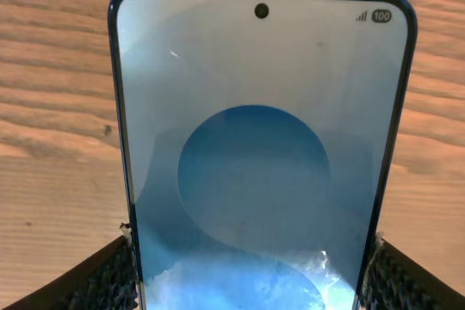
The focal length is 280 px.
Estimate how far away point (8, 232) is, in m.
0.16
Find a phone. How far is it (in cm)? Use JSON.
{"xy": [262, 83], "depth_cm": 7.2}
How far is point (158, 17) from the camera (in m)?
0.07
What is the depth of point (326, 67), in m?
0.07
